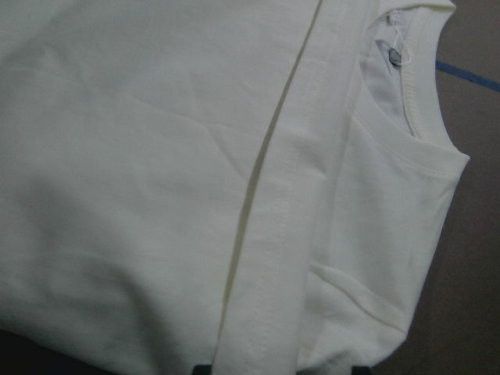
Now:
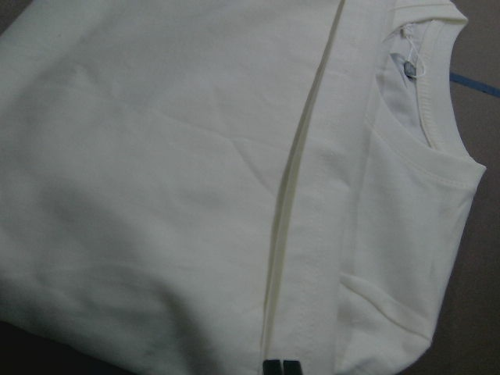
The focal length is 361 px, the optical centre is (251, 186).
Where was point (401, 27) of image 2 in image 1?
[388, 14]
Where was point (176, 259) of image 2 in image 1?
[142, 248]
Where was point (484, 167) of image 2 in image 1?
[468, 157]
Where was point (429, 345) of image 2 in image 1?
[405, 339]
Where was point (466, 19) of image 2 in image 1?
[454, 7]
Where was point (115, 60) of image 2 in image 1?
[86, 42]
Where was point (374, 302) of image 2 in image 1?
[349, 294]
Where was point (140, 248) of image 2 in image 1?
[104, 236]
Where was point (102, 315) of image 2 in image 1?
[61, 306]
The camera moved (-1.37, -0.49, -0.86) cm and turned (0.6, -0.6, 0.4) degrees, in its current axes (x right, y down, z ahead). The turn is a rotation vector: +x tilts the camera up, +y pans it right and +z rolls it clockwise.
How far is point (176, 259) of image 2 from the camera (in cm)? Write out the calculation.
Same point in image 1: (142, 248)
Lens distortion: small
With the camera's turn undone = (142, 248) rotated by (-0.6, 0.6, -0.4) degrees = (146, 252)
Parallax in x = 146 - 176 = -30 px
Pixels from centre = 146 - 251 = -105 px
Depth = (focal length * move right - pixels from centre * move ahead) / parallax = (361 * (-1.37) - (-105) * (-0.86)) / (-30) = (-494.57 - 90.3) / (-30) = -584.87 / (-30) = 19.5 cm
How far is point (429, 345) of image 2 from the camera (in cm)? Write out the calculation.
Same point in image 1: (405, 339)
Lens distortion: small
With the camera's turn undone = (405, 339) rotated by (-0.6, 0.6, -0.4) degrees = (411, 343)
Parallax in x = 411 - 429 = -18 px
Pixels from centre = 411 - 251 = 160 px
Depth = (focal length * move right - pixels from centre * move ahead) / parallax = (361 * (-1.37) - 160 * (-0.86)) / (-18) = (-494.57 - (-137.6)) / (-18) = -356.97 / (-18) = 19.8 cm
